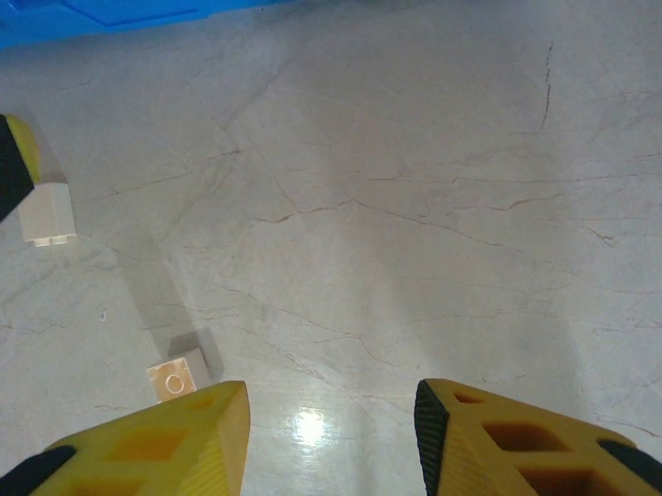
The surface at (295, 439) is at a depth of 273 mm.
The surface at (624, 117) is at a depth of 214 mm.
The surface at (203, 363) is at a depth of 278 mm.
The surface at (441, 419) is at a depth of 75 mm.
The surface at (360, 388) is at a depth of 260 mm.
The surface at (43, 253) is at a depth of 306 mm.
